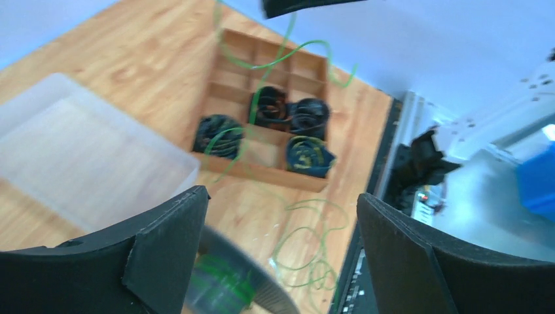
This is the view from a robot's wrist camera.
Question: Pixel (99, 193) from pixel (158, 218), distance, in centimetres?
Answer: 43.2

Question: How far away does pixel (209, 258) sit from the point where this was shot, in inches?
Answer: 12.8

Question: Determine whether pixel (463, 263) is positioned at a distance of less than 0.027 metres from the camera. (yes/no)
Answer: no

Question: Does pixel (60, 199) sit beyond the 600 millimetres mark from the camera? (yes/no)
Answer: no

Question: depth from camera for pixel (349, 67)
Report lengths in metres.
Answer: 0.844

